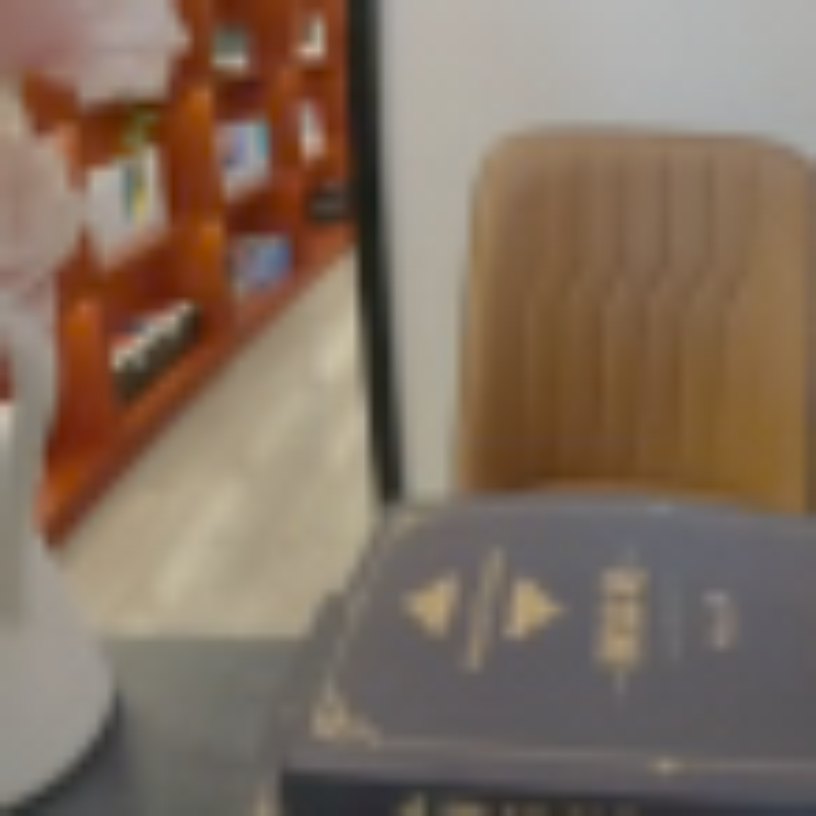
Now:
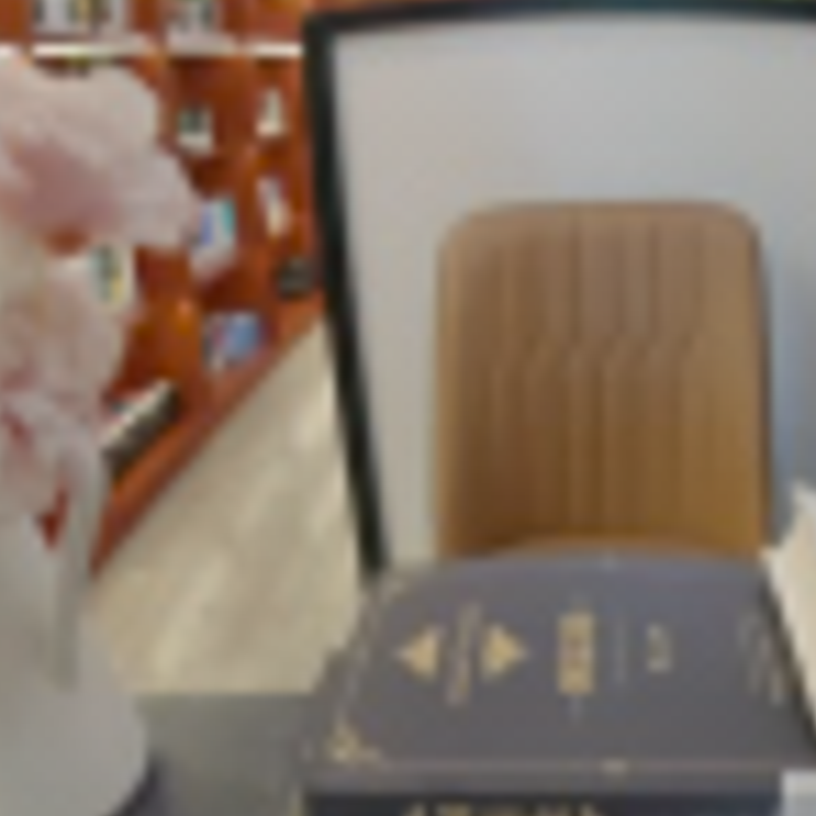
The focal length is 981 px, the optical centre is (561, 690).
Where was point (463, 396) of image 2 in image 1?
[495, 325]
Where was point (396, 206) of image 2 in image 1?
[435, 123]
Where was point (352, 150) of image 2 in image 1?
[389, 64]
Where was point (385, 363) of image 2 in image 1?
[413, 287]
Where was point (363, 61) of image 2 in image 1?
out of view
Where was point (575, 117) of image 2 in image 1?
[631, 41]
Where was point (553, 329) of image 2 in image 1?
[595, 260]
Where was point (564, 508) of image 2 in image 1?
[595, 450]
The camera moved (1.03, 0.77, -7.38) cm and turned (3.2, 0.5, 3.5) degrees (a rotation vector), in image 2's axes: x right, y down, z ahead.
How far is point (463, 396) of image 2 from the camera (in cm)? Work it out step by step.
Same point in image 1: (495, 325)
Lens distortion: too large to triangulate
Depth by eye ≈ 116.7 cm
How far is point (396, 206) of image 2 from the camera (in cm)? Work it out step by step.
Same point in image 1: (435, 123)
Lens distortion: too large to triangulate
Depth by eye ≈ 119.4 cm
